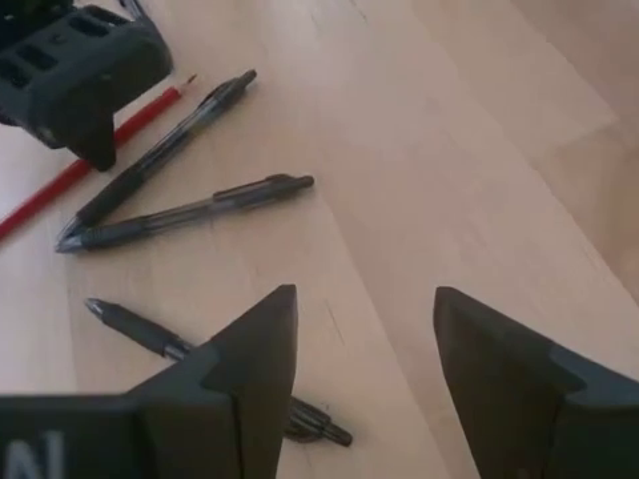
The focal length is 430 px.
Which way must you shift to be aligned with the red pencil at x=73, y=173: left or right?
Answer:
Should be left.
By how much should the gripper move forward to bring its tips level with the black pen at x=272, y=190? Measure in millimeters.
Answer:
The black pen at x=272, y=190: 111 mm.
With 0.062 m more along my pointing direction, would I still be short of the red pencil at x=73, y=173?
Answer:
Yep.
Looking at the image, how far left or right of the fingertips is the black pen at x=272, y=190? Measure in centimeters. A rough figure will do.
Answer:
4 cm to the left, more or less.
